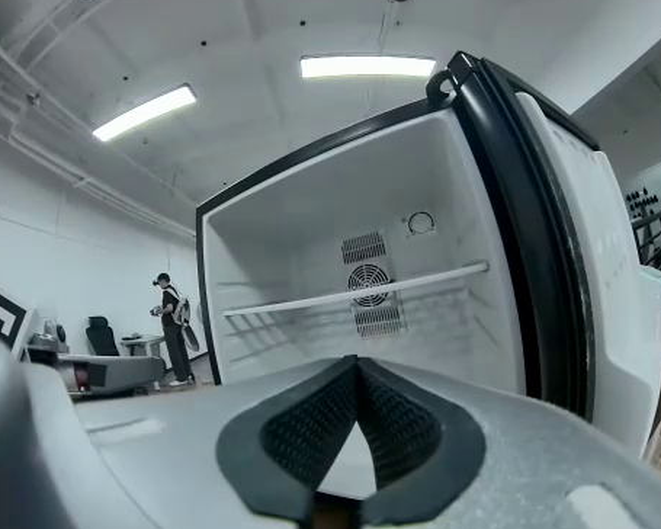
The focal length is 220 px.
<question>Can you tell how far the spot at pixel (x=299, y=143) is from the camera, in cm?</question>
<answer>331.5 cm</answer>
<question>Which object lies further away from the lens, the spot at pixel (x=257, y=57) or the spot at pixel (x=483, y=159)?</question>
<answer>The spot at pixel (x=257, y=57)</answer>
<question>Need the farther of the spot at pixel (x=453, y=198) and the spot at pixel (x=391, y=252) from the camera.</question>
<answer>The spot at pixel (x=391, y=252)</answer>
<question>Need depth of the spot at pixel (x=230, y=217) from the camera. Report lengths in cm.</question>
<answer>32.6 cm</answer>
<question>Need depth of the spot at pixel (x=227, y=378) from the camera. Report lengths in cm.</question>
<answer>29.9 cm</answer>
